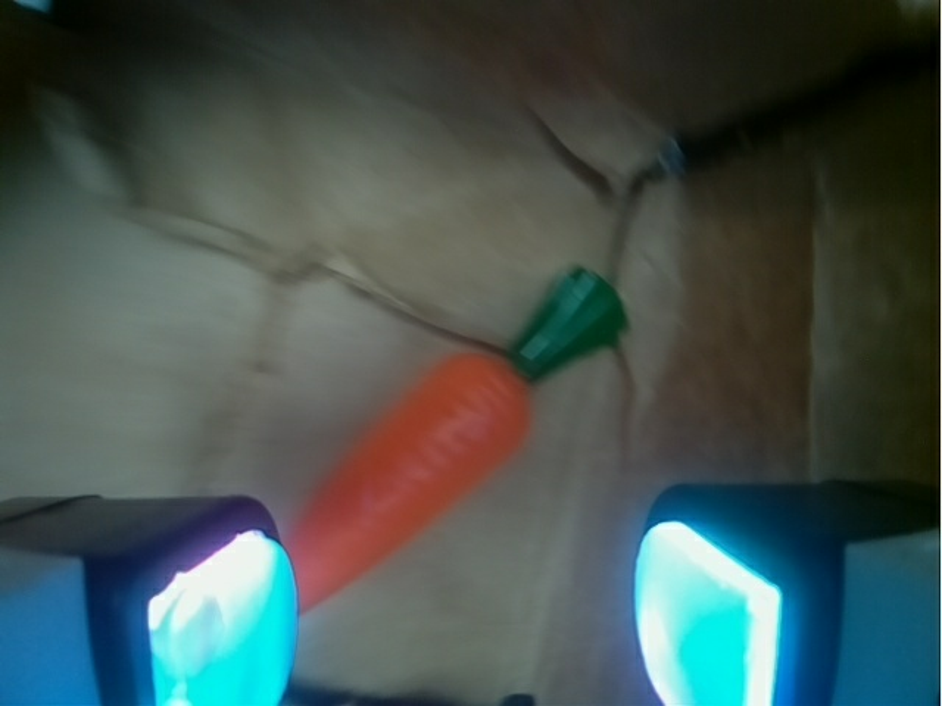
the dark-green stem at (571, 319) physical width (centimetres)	1.9
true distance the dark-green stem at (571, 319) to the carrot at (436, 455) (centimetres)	5.0
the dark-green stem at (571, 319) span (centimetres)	3.3
